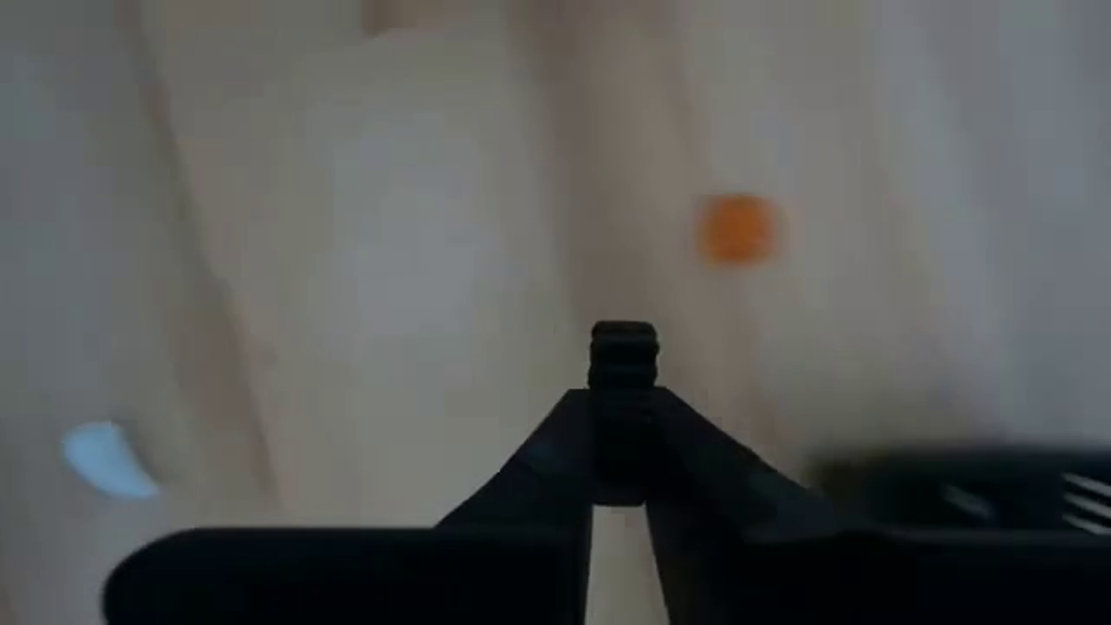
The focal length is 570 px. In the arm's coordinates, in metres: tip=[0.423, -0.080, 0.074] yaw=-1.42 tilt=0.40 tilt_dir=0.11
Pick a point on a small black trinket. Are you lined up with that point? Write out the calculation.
Small black trinket: at (1016, 492)
Going straight down, the gripper lands at: (590, 379)
Error right in the picture ≈ 0.145 m
Error up in the picture ≈ -0.037 m
Picture right, in the arm's axes = (cos(yaw), sin(yaw)) = (cos(-1.42), sin(-1.42)) = (0.150, -0.989)
Picture up, in the arm's axes = (-sin(yaw), cos(yaw)) = (0.989, 0.150)
Move = error right × picture right + error up × picture up = 0.145 × (0.150, -0.989) + (-0.037) × (0.989, 0.150) = (-0.015, -0.149) m
Target = tip + move = (0.423, -0.080) + (-0.015, -0.149) = (0.408, -0.229) m
Length of the move = √((-0.015)² + (-0.149)²) = 0.150 m
Lined up (within 0.02 m)? 0.150 ≥ 0.02, so no
